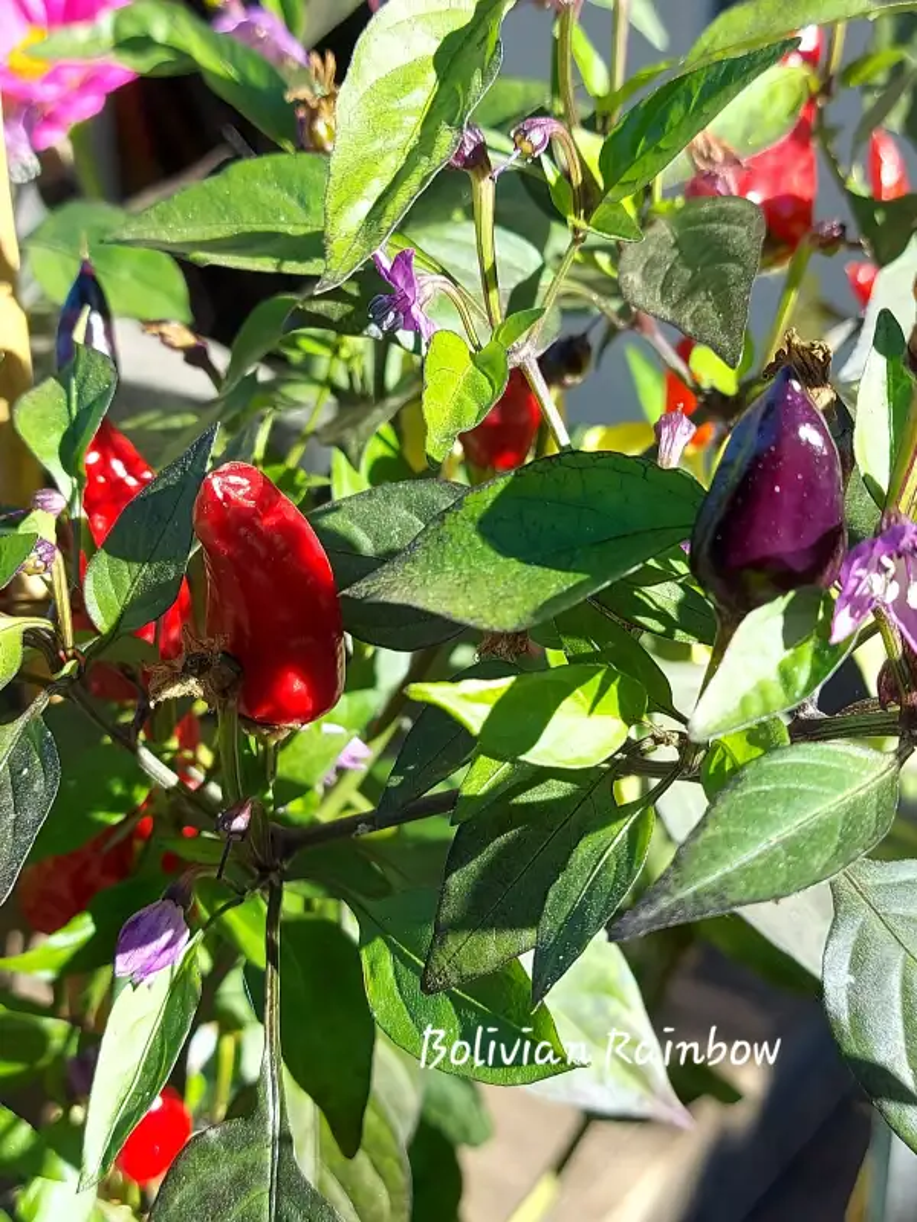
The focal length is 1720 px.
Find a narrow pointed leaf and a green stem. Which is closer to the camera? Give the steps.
Narrow pointed leaf: at (774, 833), depth ≈ 18.2 cm
Green stem: at (486, 242), depth ≈ 23.9 cm
Depths: 18.2 < 23.9
Answer: narrow pointed leaf
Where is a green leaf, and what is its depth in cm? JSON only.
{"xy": [538, 541], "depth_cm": 18.6}
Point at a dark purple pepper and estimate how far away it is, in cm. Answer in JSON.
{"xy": [771, 504], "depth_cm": 18.0}
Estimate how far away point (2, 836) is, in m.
0.216
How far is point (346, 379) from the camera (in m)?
0.356
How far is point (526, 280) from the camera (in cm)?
30.7
